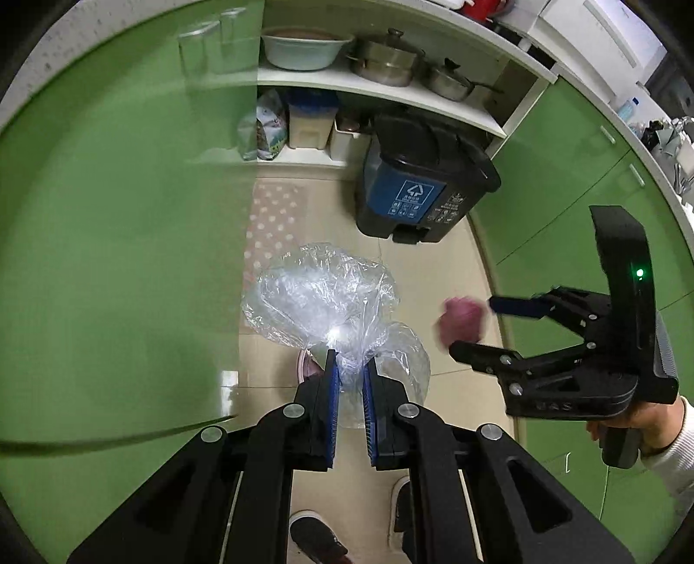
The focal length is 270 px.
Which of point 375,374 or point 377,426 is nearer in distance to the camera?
point 377,426

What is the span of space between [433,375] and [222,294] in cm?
64.7

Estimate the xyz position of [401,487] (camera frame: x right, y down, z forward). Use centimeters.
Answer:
(14.9, 55.4, 60.9)

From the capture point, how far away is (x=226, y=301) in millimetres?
531

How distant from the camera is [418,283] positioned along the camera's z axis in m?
0.900

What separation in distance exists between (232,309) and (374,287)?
21.89 inches

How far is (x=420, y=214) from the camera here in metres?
0.806

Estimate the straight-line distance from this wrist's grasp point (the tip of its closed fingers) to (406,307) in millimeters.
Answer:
745

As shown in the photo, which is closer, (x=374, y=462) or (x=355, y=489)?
(x=374, y=462)

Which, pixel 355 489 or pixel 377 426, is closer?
pixel 377 426

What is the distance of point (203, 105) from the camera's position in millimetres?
232

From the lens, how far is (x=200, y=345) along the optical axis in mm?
334

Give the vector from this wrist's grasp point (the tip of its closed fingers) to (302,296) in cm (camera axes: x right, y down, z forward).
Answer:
(-2.0, -3.4, -1.4)

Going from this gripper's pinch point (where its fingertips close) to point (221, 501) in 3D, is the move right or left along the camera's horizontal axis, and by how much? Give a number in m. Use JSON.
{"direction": "left", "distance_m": 0.032}

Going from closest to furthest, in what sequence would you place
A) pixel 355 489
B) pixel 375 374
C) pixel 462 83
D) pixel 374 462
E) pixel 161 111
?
pixel 374 462 < pixel 375 374 < pixel 161 111 < pixel 355 489 < pixel 462 83

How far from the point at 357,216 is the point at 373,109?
41.6cm

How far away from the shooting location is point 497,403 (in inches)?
31.34

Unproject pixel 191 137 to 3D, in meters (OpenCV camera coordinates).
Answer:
(-0.182, -0.180, 0.229)

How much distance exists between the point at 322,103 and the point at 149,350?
0.892 m

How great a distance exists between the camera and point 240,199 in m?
0.631

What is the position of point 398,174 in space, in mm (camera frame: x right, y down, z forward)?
(129, -314, 643)

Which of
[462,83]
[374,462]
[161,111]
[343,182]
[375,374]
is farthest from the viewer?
[343,182]

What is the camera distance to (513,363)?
13.7cm

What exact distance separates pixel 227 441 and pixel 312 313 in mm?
65

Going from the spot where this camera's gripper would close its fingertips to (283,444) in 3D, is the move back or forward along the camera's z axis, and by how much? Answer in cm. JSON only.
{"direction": "back", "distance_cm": 6.9}

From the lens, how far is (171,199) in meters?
0.211

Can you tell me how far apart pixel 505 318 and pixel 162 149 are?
42.05 inches
